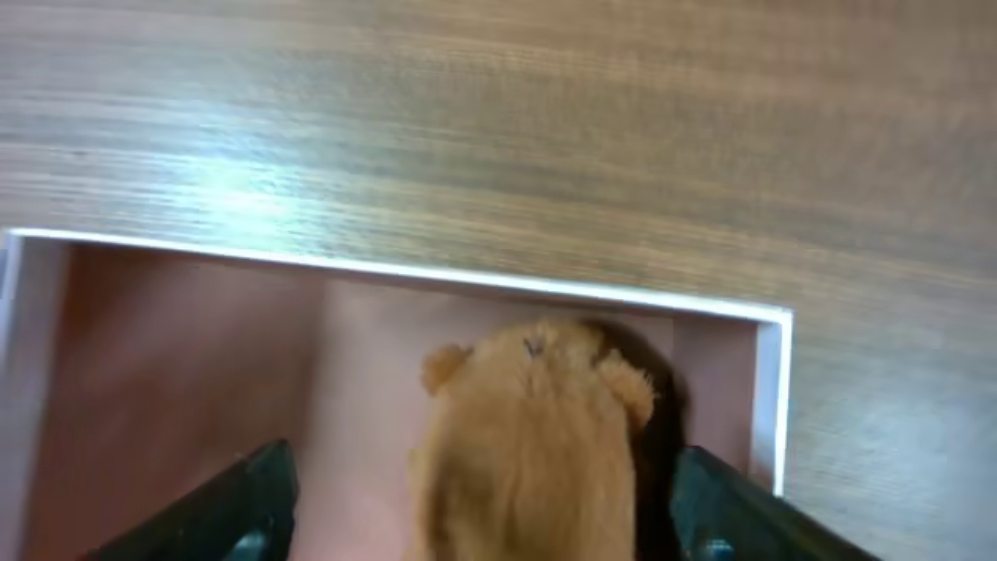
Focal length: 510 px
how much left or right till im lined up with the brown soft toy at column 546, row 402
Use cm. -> Right by 1.4 centimetres.
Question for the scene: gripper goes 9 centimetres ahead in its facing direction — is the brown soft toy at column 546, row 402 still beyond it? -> No.
